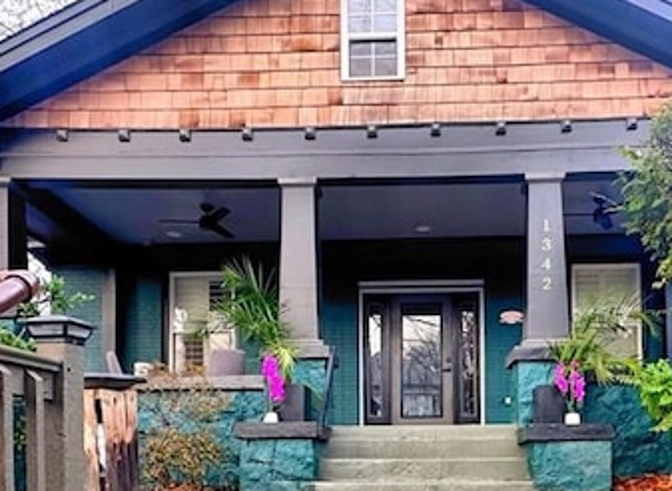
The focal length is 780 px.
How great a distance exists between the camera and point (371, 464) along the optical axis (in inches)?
255

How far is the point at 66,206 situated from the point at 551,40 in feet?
18.1

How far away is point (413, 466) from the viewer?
6339mm

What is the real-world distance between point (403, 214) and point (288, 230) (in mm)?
2301

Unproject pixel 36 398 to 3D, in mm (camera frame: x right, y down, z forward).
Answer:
(-815, 425, 2244)

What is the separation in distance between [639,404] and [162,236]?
21.7 ft

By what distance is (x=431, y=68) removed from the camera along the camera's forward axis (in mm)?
7781

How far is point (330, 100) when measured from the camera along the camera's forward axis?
25.7 ft

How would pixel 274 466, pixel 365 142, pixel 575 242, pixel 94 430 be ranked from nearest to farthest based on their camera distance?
pixel 94 430
pixel 274 466
pixel 365 142
pixel 575 242

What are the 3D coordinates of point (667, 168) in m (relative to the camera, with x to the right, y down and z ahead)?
(2.45, -0.57, 5.57)

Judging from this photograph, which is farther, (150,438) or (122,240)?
(122,240)

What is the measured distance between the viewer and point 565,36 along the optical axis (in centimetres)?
755

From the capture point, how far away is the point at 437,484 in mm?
6037

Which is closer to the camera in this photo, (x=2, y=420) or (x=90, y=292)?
(x=2, y=420)

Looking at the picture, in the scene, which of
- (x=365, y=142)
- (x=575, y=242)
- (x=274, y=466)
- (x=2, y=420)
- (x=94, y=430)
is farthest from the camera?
(x=575, y=242)

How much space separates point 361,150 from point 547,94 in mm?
1885

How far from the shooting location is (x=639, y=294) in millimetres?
9760

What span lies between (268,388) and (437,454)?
157cm

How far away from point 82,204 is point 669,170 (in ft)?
20.9

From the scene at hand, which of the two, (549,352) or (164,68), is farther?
(164,68)

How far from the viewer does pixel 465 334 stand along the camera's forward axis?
1053cm

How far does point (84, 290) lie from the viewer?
1083cm

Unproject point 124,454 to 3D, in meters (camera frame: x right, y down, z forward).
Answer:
(-1.32, 1.32, 5.04)
